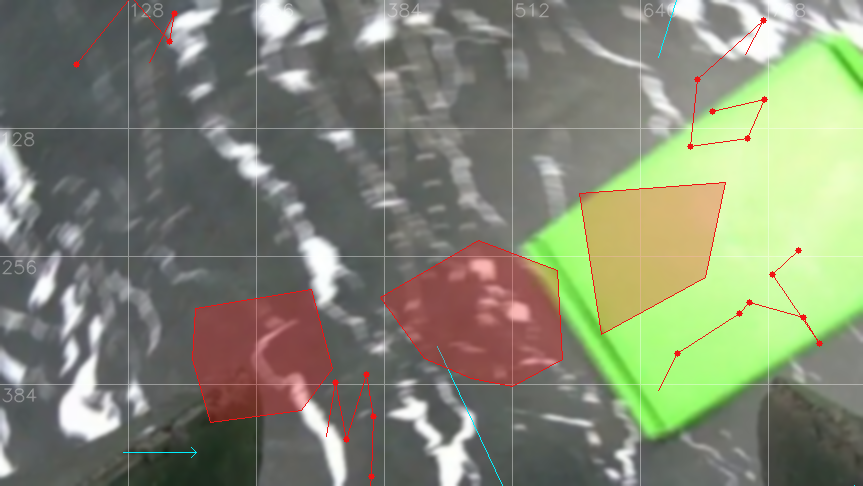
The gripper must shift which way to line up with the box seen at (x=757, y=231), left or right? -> Right
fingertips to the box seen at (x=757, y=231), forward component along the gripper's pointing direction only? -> Approximately 11.5 cm
